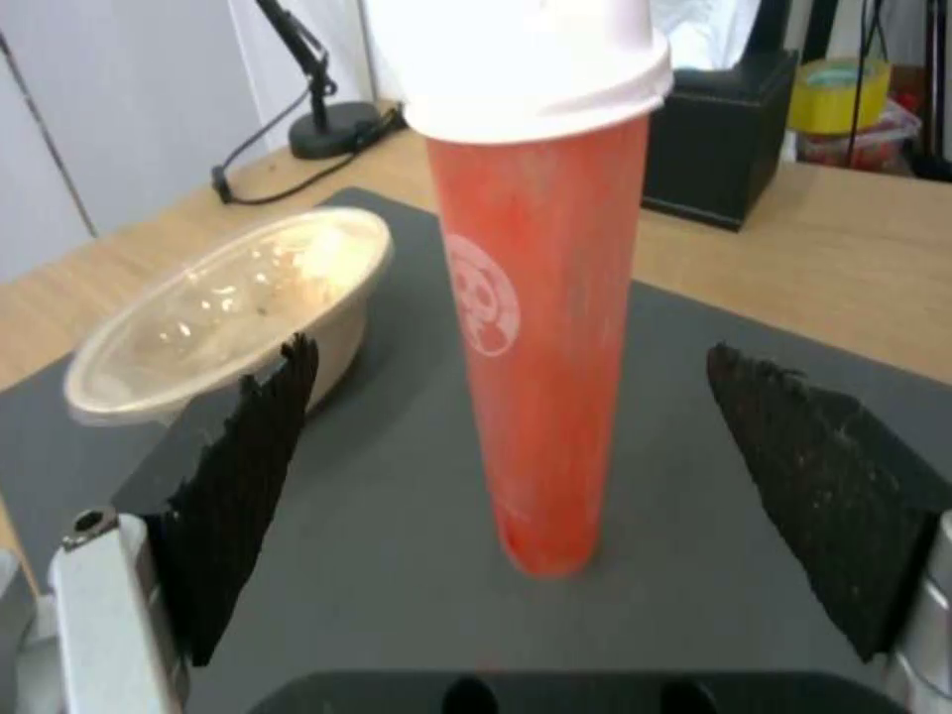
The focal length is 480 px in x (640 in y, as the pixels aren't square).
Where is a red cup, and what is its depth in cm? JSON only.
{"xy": [536, 337], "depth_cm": 15.8}
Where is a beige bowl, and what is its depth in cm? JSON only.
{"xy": [228, 307], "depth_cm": 35.7}
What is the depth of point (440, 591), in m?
0.242
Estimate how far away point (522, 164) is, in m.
0.131
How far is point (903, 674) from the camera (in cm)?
7.6
